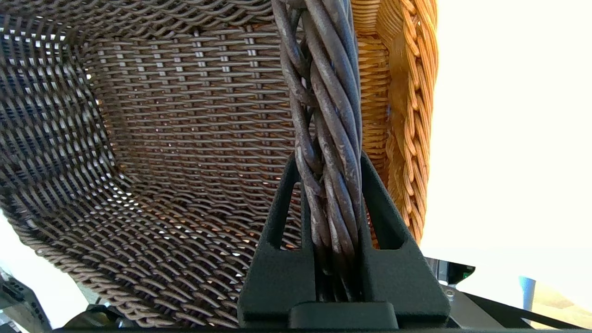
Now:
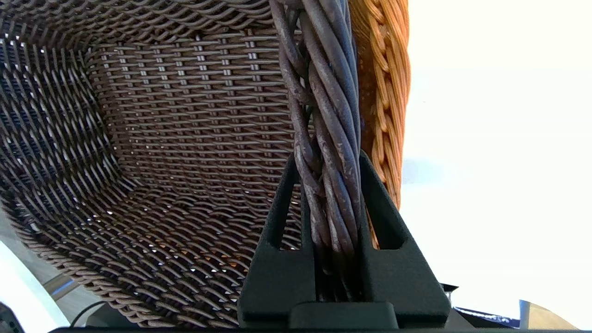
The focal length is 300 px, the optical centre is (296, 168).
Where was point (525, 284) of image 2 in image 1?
[529, 263]
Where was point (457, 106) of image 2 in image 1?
[471, 96]
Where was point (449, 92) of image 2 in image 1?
[464, 83]
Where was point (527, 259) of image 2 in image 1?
[532, 239]
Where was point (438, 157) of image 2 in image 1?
[452, 144]
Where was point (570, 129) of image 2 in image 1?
[575, 118]
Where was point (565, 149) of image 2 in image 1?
[571, 136]
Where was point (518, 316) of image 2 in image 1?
[522, 293]
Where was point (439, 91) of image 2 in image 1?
[455, 82]
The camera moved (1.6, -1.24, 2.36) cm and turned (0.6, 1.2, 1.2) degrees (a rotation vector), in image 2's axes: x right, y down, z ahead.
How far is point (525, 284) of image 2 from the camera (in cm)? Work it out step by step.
Same point in image 1: (529, 263)
Lens distortion: small
Without the rotation = (529, 263) rotated by (-0.6, -1.2, -1.2) degrees = (522, 260)
Parallax in y = 260 - 284 = -24 px
Pixels from centre = 260 - 168 = 92 px
Depth = (focal length · move down - pixels from centre · move ahead) / parallax = (300 · (-1.24) - 92 · 2.36) / (-24) = (-372 - 217.12) / (-24) = -589.12 / (-24) = 24.5 cm
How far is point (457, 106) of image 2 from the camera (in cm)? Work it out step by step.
Same point in image 1: (471, 96)
Lens distortion: small
Without the rotation = (471, 96) rotated by (-0.6, -1.2, -1.2) degrees = (461, 97)
Parallax in y = 97 - 106 = -9 px, too small to triangulate
Depth ≈ 22.0 cm
